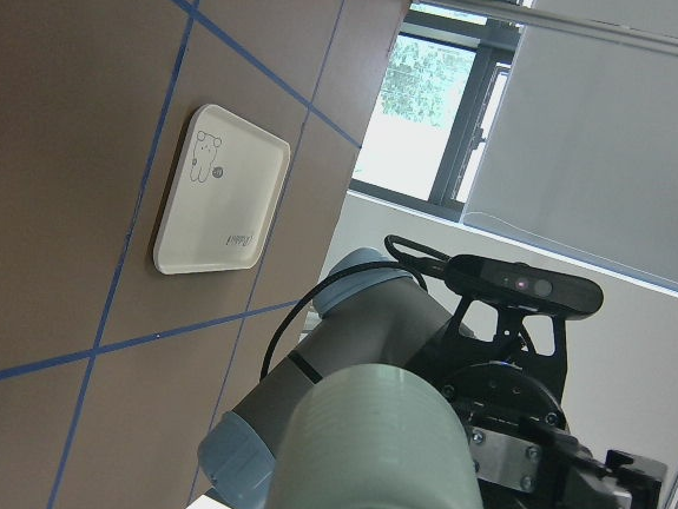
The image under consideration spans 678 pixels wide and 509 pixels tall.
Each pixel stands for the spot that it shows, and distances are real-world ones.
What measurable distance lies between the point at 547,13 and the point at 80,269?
3.726 ft

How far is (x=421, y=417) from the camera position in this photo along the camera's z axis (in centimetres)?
16.3

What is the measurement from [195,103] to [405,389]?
55.2 cm

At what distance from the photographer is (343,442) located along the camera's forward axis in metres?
0.15

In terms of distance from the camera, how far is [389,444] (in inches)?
5.65

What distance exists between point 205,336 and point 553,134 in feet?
5.64

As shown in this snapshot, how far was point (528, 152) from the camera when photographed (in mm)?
2151

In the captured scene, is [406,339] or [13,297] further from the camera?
[13,297]

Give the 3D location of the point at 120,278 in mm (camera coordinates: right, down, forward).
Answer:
(-252, 28, 629)

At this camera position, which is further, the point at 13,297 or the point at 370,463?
the point at 13,297

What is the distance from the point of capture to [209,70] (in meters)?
0.65

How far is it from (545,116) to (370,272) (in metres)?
1.91

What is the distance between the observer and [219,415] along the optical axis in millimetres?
1057

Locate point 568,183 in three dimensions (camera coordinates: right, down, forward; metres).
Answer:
(0.878, -0.273, 2.105)

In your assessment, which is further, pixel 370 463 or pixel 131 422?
pixel 131 422

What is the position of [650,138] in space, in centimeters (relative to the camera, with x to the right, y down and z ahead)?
(113.5, -42.4, 200.9)

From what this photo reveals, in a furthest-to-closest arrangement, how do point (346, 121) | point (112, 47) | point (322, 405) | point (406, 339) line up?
point (346, 121) → point (112, 47) → point (406, 339) → point (322, 405)

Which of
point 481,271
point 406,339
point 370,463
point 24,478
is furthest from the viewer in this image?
point 24,478

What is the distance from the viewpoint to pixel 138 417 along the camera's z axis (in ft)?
2.53

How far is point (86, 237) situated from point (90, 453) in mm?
308

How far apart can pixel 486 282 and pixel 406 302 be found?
0.404 ft

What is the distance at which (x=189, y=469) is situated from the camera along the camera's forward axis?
39.47 inches

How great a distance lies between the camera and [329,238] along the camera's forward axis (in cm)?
132.8
